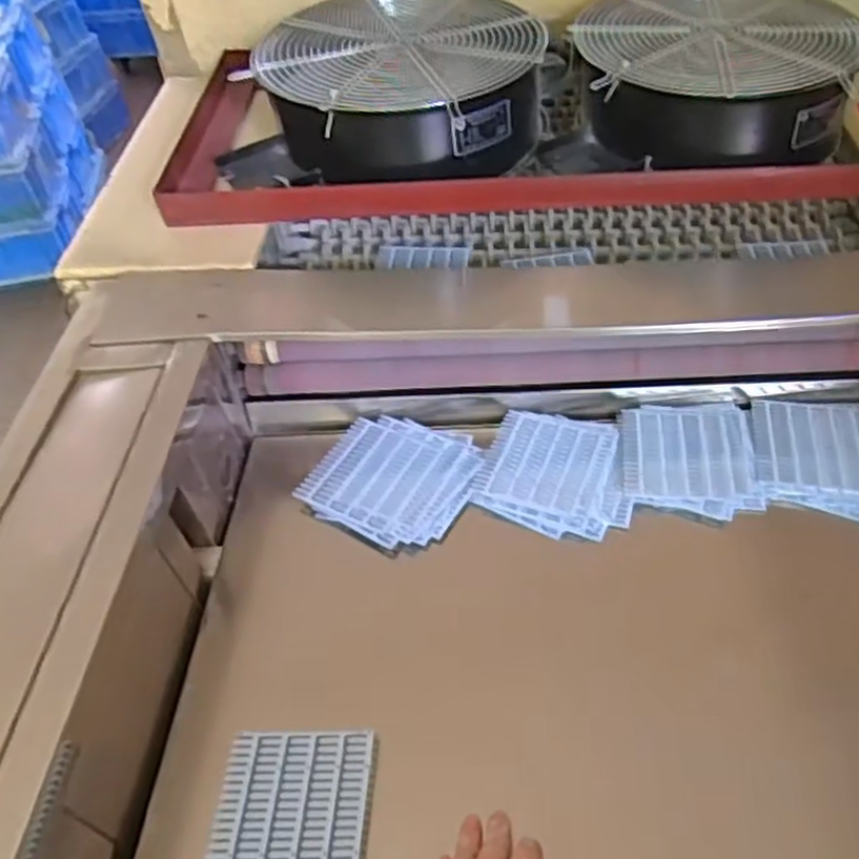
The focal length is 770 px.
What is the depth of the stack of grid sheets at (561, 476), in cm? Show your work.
Endpoints: (471, 502), (630, 502)
True size ≈ 15.3 cm
Size in the image = 630 - 471 = 159 px
Depth = focal length · true size / size in the image = 770 · 15.3 / 159 = 74.1 cm
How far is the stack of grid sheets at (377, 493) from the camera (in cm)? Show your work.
Endpoints: (332, 447), (461, 511)
True size ≈ 13.8 cm
Size in the image = √((461 - 332)² + (511 - 447)²) = 144 px
Depth = focal length · true size / size in the image = 770 · 13.8 / 144 = 73.8 cm
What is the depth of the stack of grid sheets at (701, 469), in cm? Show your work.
Endpoints: (622, 462), (754, 462)
True size ≈ 12.9 cm
Size in the image = 754 - 622 = 132 px
Depth = focal length · true size / size in the image = 770 · 12.9 / 132 = 75.2 cm
